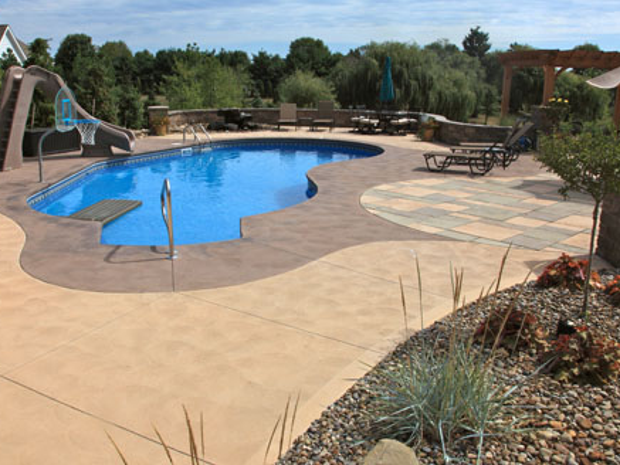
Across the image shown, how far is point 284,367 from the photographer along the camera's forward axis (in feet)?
14.0

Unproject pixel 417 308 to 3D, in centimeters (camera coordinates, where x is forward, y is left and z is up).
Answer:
(553, -103, -73)

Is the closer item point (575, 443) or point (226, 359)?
point (575, 443)

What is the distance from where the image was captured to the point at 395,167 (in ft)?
43.7

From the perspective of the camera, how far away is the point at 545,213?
9325 mm

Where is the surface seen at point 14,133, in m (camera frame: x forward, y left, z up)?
(12.48, 6.67, 2.23)

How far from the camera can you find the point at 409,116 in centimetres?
2122

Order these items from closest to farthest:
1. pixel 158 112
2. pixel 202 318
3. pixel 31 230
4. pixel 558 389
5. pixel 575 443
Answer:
pixel 575 443, pixel 558 389, pixel 202 318, pixel 31 230, pixel 158 112

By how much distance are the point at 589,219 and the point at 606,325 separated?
4.70 meters

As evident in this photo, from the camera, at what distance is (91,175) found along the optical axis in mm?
13715

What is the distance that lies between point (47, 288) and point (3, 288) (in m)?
0.45

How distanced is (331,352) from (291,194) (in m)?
8.32

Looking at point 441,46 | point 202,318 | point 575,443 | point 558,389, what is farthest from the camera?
point 441,46

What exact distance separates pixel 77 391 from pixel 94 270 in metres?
2.65

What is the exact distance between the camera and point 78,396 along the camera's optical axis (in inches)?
151

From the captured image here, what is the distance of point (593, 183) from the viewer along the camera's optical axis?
4.91 meters

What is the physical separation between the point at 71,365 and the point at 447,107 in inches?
971

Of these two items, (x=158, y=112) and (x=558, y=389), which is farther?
(x=158, y=112)

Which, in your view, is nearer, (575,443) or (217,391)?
(575,443)

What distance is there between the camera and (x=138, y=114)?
25666 millimetres

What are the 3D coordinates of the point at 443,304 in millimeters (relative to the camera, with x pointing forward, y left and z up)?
(5538, -1275, -687)

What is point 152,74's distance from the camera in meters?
54.1

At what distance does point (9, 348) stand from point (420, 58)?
82.9 ft
